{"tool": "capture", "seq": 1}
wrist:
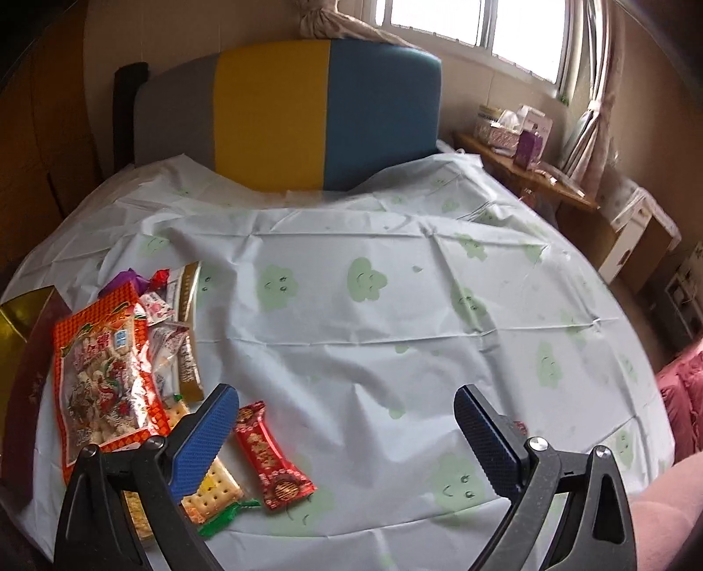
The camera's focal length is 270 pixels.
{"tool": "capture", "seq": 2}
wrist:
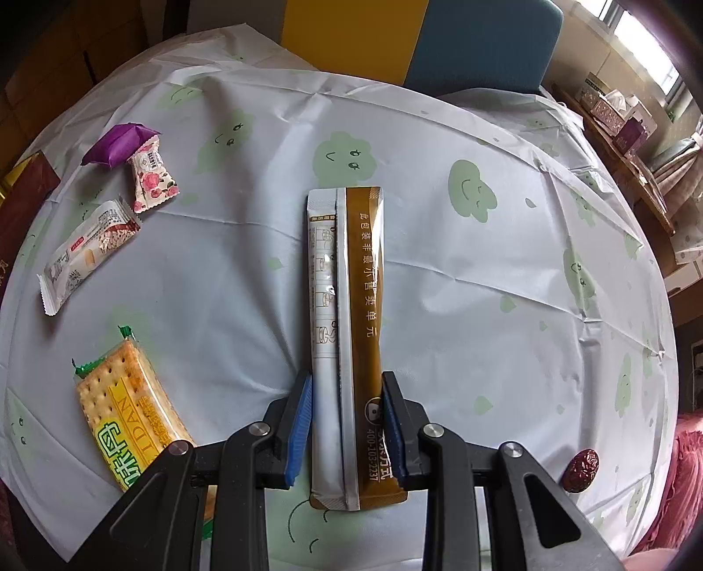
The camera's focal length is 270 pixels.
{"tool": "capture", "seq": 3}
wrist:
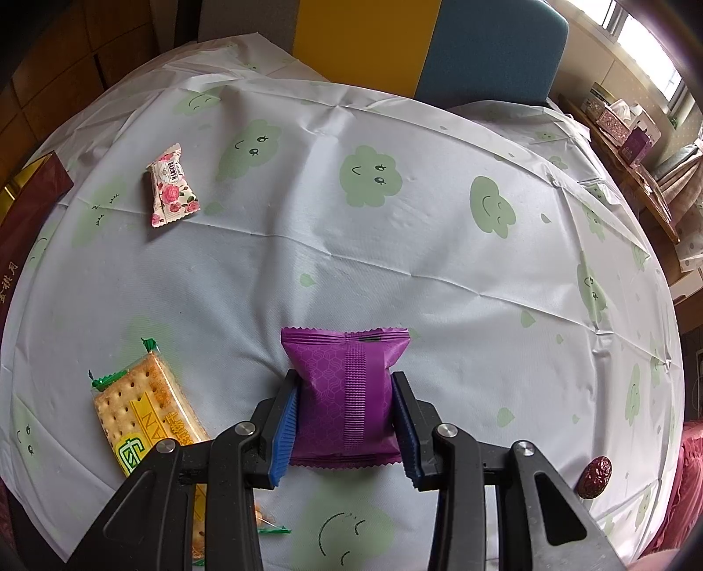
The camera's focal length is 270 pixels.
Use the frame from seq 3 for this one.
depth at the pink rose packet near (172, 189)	136 mm
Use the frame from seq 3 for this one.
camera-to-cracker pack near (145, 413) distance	83 mm
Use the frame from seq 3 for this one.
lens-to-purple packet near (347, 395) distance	96 mm
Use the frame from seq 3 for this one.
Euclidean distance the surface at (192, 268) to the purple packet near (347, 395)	106 mm
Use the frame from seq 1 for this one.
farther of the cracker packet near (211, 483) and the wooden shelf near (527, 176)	the wooden shelf
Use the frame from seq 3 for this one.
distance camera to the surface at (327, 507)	95 mm
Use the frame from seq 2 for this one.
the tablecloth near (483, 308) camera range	144 mm
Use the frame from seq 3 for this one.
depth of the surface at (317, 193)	157 mm
